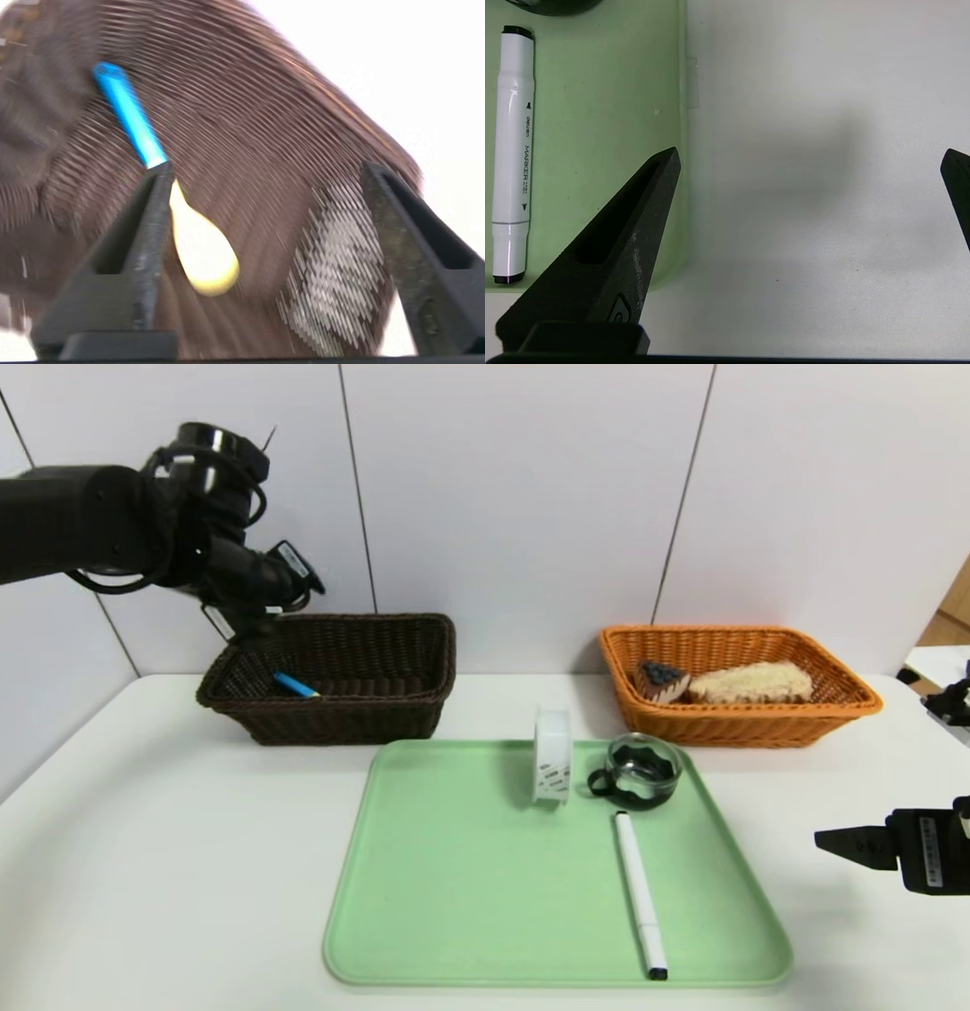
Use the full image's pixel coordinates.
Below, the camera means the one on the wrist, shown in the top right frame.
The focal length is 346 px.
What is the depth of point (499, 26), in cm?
21.3
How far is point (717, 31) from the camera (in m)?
0.211
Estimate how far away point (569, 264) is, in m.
0.077
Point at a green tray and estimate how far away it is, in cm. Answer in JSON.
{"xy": [597, 88], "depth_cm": 21.0}
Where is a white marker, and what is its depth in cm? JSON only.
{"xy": [514, 152], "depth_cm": 20.0}
